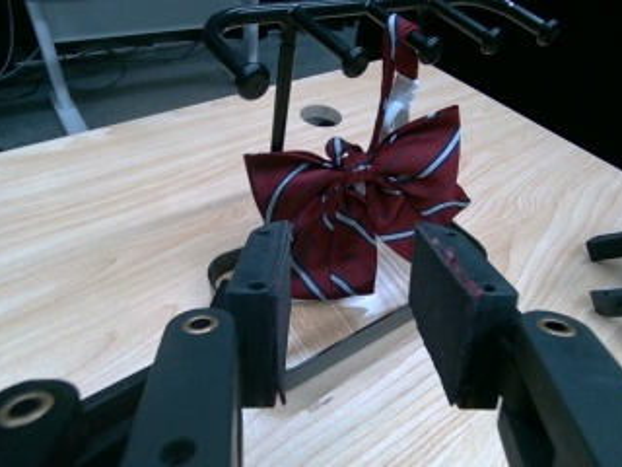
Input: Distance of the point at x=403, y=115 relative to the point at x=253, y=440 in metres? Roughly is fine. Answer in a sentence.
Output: The straight-line distance between the point at x=253, y=440 and the point at x=403, y=115 is 0.21 meters.
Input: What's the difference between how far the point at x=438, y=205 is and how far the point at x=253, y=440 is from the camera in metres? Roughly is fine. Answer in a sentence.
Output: The point at x=438, y=205 is more remote from the camera than the point at x=253, y=440 by 0.04 meters.
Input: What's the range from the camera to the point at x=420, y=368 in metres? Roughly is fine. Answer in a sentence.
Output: Along the camera's viewing axis, the point at x=420, y=368 is 0.28 meters out.
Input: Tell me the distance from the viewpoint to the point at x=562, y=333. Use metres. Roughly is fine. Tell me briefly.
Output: The point at x=562, y=333 is at a depth of 0.07 meters.
